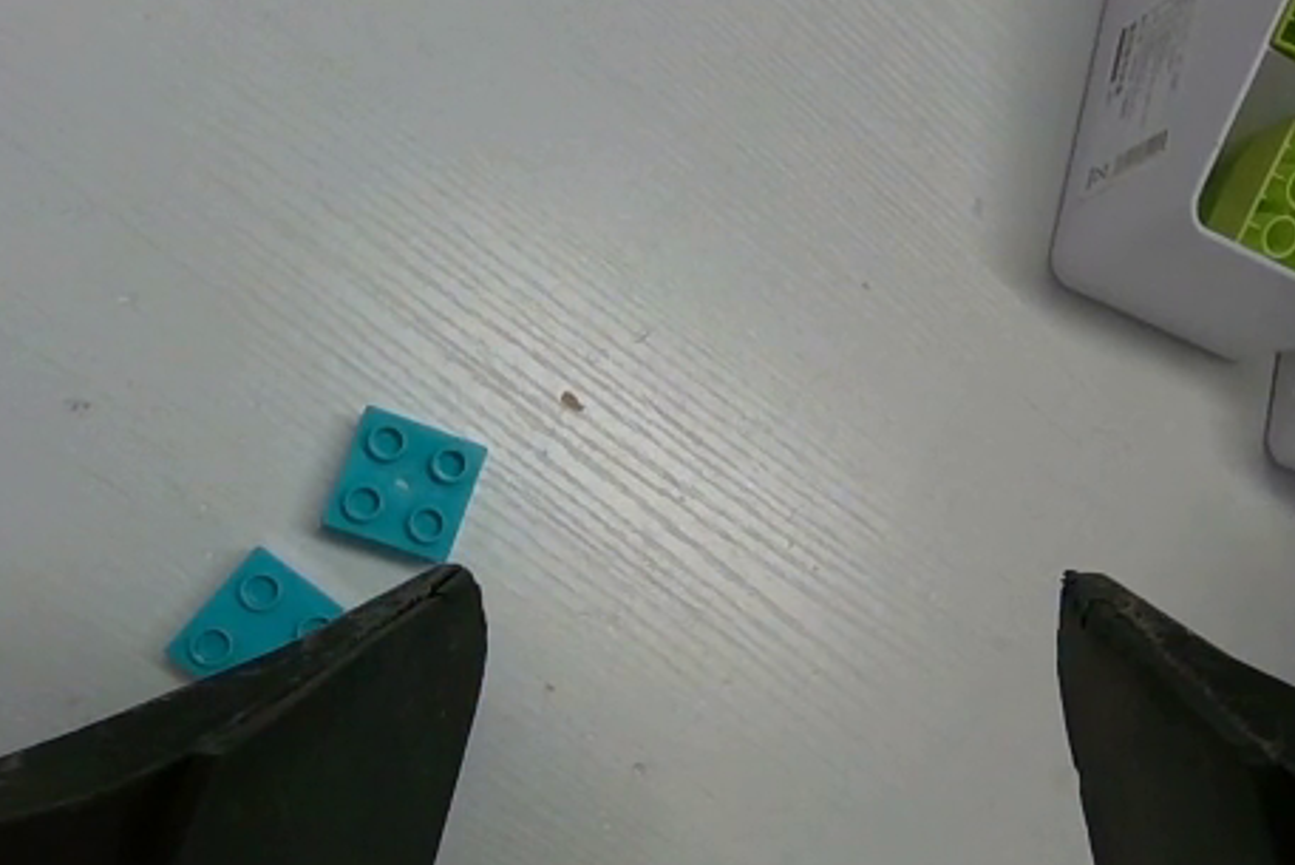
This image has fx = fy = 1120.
Prompt: If motion from the cyan lego at 403,494's position to the green brick at 1276,197's position continued one more equal step, would it end up to the right or left of the green brick at 1276,197?
Response: Right

Prompt: Which way, right or left in the image, would the green brick at 1276,197 be shoved if the cyan lego at 403,494 were pushed straight into it?
Response: Right

